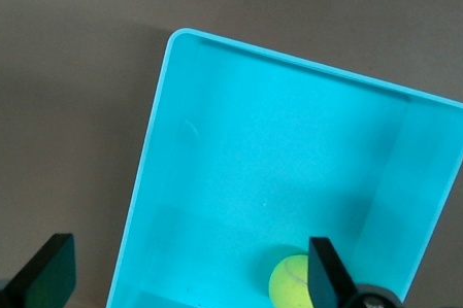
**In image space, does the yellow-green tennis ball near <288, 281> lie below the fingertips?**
Yep.

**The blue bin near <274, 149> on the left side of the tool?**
Nope

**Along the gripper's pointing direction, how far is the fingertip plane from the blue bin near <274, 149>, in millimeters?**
About 246 millimeters along the axis.

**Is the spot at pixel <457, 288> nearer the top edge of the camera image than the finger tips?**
Nope.

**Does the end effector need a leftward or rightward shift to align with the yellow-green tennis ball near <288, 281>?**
My answer: right.

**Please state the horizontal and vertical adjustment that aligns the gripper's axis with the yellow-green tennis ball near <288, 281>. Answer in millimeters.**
Move 78 millimeters to the right and 143 millimeters down.

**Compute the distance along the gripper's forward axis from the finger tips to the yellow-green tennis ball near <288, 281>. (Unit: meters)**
0.209 meters more.

